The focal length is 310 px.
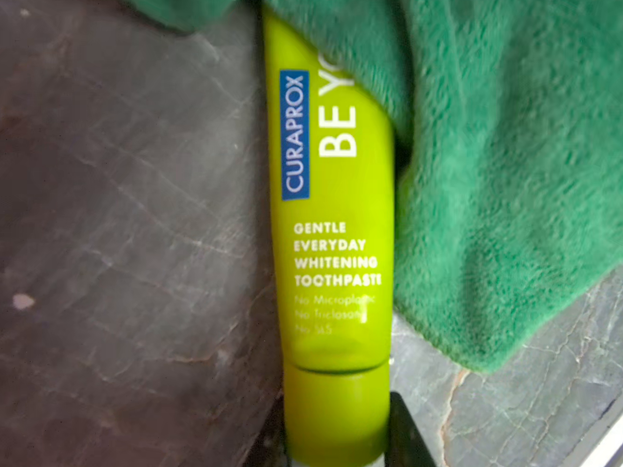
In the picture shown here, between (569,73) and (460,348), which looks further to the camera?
(460,348)

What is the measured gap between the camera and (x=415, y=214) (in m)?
0.089

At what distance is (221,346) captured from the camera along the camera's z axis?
99 millimetres

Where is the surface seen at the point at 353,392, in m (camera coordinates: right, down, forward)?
(0.011, 0.038, 0.079)

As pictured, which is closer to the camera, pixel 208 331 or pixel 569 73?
pixel 569 73

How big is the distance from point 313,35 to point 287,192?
38 mm

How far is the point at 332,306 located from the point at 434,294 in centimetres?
3.7

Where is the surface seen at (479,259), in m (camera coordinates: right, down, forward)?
(0.052, 0.007, 0.092)

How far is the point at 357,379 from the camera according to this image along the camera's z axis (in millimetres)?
79

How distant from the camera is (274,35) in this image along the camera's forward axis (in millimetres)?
83

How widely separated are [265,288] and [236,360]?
0.023 metres

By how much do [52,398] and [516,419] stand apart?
155 mm

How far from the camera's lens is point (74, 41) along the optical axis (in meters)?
0.089

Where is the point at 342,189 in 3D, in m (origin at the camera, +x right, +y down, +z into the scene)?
(0.008, -0.011, 0.079)

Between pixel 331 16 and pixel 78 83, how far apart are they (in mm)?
70

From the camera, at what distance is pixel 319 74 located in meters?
0.080

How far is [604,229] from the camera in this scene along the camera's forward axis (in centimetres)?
8.5

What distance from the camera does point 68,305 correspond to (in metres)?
0.093

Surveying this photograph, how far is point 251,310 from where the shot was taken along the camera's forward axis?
100 millimetres

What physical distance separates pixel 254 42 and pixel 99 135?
50 mm
